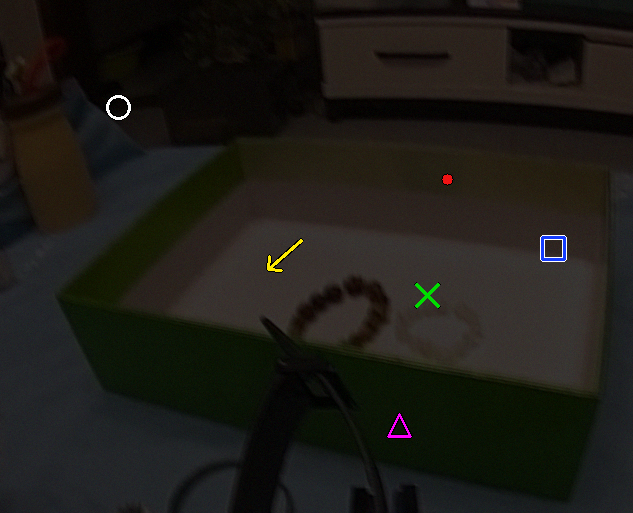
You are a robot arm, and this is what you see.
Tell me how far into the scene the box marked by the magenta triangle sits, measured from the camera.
Around 9.6 in.

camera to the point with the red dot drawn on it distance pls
Its depth is about 15.5 in.

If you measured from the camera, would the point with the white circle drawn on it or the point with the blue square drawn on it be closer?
It's the point with the blue square drawn on it.

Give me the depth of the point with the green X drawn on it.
I'd estimate 14.6 in.

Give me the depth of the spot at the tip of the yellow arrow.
The spot at the tip of the yellow arrow sits about 16.6 in away.

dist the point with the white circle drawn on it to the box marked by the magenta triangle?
About 110.3 in, straight-line.

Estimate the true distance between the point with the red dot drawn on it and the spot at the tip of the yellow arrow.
About 5.5 in.

